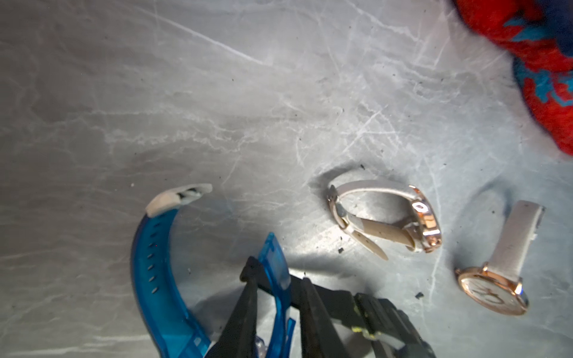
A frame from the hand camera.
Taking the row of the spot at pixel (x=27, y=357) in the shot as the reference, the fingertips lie above it.
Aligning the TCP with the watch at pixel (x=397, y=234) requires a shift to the right.
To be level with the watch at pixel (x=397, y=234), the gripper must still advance 3.1cm.
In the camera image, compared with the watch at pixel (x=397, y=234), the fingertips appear lower.
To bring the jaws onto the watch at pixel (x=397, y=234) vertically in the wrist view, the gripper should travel 0.4cm up.
